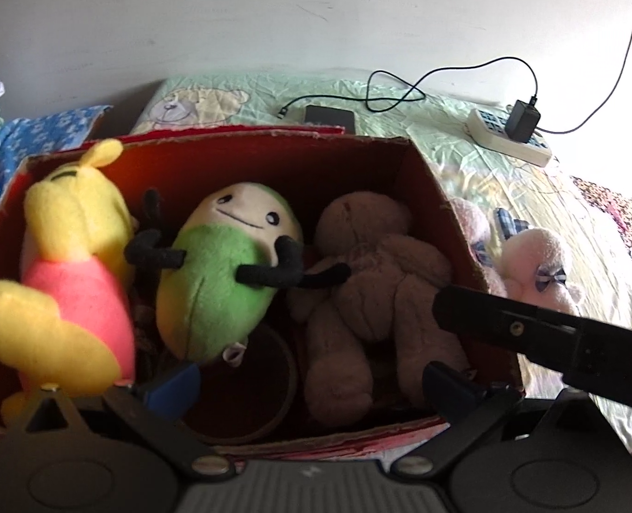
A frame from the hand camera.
I need to know which is nearer the camera, the point at (81, 72) or the point at (75, 430). Answer: the point at (75, 430)
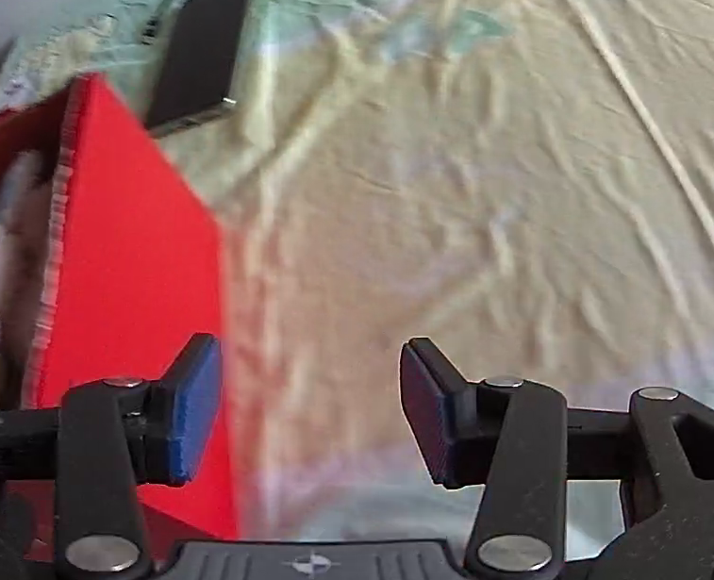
I need to know which is nearer the camera, the point at (209, 189) or the point at (370, 405). Answer: the point at (370, 405)
